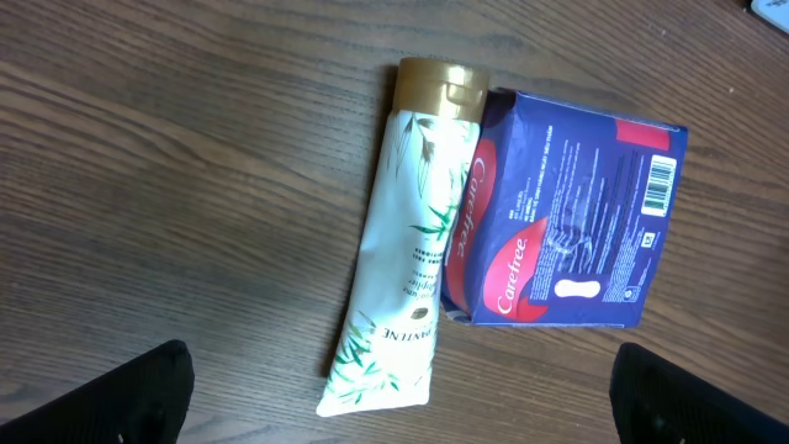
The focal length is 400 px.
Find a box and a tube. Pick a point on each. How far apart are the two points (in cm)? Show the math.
Box: at (551, 258), depth ≈ 21.0 cm
Tube: at (382, 365), depth ≈ 22.8 cm
Offset across the image ≈ 10.9 cm
Depth offset = 22.8 - 21.0 = 1.8 cm
Total distance = sqrt(offset across the image^2 + depth offset^2) = sqrt(10.9^2 + 1.8^2) = 11.0 cm
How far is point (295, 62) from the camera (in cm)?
21.5
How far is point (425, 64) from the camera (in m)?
0.187
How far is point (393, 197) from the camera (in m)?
0.205
